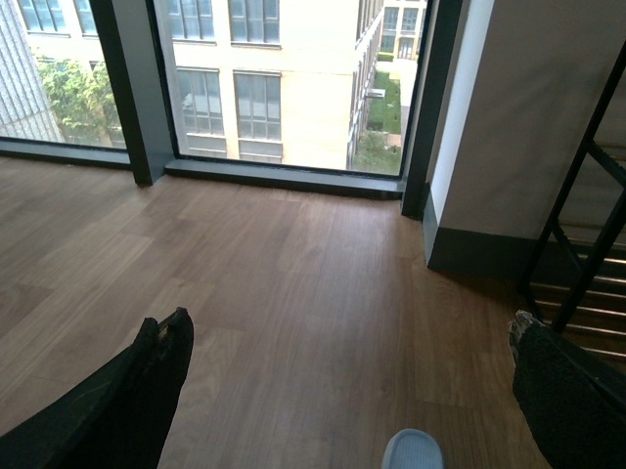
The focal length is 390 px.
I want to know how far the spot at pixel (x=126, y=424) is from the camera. 7.1 centimetres
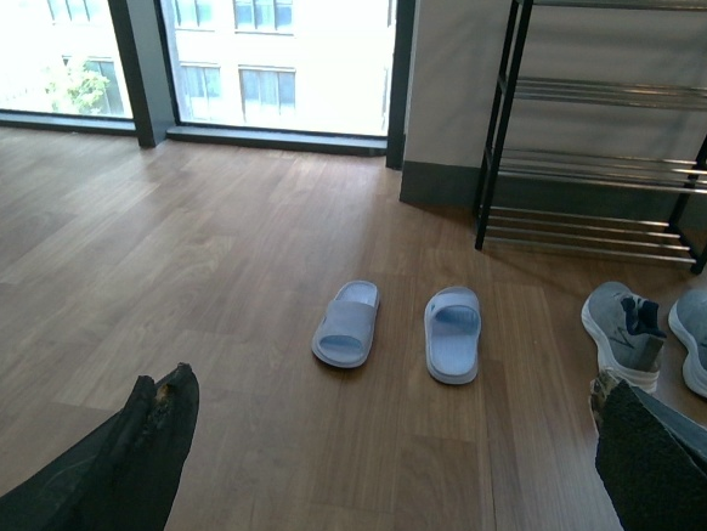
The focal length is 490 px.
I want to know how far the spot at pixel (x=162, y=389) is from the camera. 8.6 centimetres
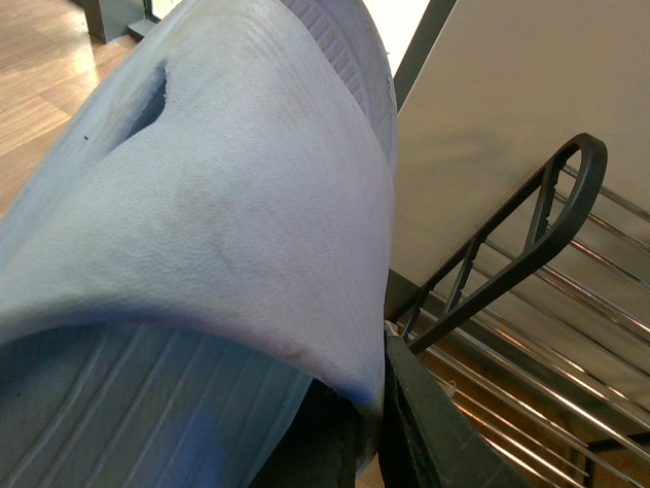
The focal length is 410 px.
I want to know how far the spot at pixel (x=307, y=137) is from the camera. 7.6 centimetres
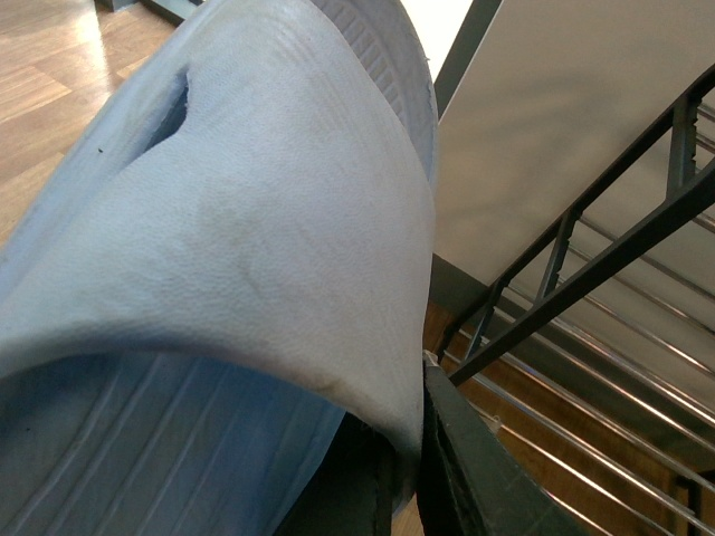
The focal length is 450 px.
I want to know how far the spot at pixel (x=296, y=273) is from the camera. 6.1 centimetres
